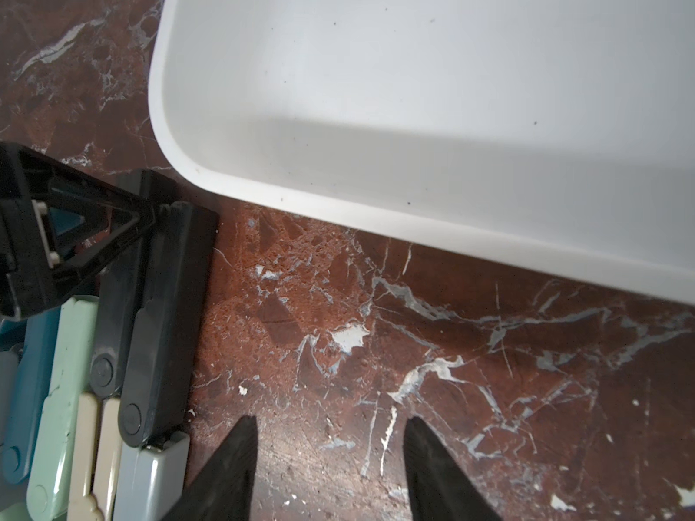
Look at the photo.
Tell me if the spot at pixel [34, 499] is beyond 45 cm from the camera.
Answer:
No.
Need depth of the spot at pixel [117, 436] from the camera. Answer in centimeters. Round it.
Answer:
18 cm.
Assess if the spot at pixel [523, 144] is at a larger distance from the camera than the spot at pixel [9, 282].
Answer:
Yes.
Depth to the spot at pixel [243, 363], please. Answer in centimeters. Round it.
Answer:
18 cm.
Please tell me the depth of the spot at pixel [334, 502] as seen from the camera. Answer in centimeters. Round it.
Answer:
16 cm.
